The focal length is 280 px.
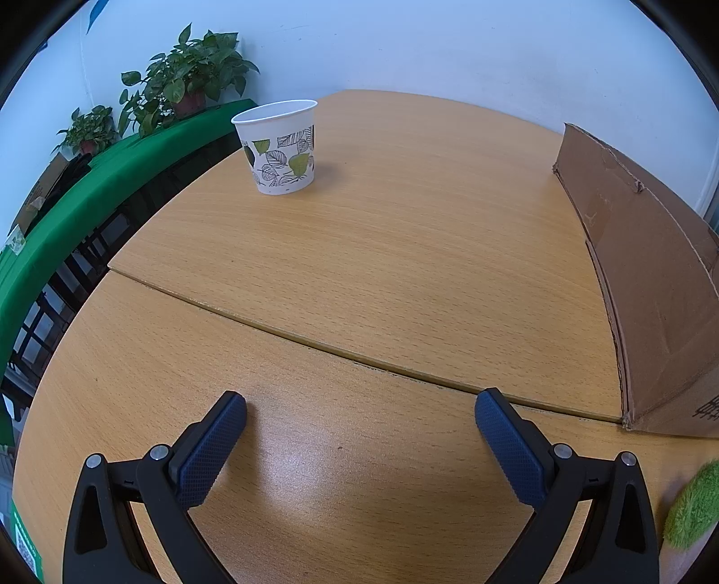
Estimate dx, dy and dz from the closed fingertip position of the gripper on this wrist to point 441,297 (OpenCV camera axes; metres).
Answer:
(0.046, -0.043, 0.017)

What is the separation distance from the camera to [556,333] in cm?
13.1

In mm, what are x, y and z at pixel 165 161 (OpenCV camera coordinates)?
(-514, -398, 517)

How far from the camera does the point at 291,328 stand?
13.7 centimetres

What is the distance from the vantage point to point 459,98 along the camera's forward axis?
0.56 meters

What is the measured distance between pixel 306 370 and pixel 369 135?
0.32 metres

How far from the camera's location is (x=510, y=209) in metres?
0.21

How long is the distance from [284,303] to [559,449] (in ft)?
0.47

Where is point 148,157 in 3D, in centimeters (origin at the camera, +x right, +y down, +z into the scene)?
(-52.6, -38.4, 45.3)

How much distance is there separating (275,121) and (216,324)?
0.492ft

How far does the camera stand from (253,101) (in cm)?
70.9

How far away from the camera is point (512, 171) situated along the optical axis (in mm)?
258

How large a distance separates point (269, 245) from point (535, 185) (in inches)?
11.28

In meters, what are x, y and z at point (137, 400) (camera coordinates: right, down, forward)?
(-0.123, 0.049, 0.110)

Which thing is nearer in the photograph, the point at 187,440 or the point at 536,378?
the point at 187,440

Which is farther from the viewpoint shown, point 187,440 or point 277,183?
point 277,183

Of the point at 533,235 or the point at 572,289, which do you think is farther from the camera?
the point at 533,235

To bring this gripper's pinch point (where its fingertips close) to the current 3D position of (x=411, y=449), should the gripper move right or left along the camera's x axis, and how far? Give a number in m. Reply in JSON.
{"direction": "right", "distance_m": 0.022}

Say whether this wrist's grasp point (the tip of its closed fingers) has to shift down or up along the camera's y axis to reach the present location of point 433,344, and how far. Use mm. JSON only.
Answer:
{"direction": "up", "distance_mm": 19}

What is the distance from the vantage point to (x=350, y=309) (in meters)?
0.14

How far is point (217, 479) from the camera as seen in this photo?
9.2 cm

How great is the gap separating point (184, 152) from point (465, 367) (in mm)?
852

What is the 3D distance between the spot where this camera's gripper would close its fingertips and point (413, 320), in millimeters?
42

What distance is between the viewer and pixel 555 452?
61 mm

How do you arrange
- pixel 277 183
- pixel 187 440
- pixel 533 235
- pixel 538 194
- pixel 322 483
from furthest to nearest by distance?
pixel 538 194 > pixel 277 183 > pixel 533 235 > pixel 322 483 > pixel 187 440

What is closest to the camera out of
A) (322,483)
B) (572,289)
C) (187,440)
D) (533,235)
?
(187,440)

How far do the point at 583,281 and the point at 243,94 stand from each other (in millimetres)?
1085
